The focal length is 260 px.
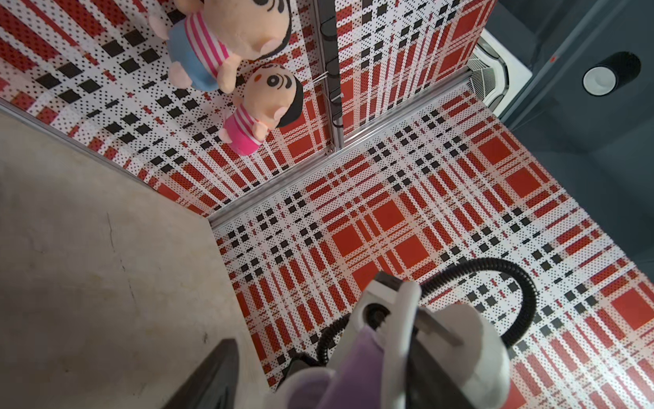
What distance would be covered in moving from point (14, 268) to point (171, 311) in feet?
0.713

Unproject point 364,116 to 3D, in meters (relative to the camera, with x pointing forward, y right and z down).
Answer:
(0.813, 0.113, -0.253)

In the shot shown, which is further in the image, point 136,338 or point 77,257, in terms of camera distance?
point 136,338

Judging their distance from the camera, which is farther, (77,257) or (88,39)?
(88,39)

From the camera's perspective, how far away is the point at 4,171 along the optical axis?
278mm

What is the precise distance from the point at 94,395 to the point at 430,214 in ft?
2.533

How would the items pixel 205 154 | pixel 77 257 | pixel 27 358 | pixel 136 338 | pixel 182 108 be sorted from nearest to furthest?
pixel 27 358 → pixel 77 257 → pixel 136 338 → pixel 182 108 → pixel 205 154

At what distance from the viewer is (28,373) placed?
0.218 meters

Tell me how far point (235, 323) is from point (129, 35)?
556 mm

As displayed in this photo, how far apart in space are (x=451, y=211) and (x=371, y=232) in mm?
238

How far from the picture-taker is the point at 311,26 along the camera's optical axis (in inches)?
18.95

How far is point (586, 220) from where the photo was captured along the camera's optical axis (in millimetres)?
747

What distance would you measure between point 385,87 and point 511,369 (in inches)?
29.18

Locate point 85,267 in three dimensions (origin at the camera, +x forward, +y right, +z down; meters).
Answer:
(0.316, -0.301, 0.073)

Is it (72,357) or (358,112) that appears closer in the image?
(72,357)

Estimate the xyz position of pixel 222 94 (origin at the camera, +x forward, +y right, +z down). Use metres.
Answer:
(0.516, -0.208, -0.205)

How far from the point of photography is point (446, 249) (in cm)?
75.9

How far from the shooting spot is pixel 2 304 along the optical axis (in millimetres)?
222

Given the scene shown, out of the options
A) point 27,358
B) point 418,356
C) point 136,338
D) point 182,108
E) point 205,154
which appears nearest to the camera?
point 418,356

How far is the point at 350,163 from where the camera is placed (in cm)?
86.3

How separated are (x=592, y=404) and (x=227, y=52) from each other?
3.270ft

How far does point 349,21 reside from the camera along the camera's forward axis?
50.7 cm

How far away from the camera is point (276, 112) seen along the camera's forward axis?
0.449m
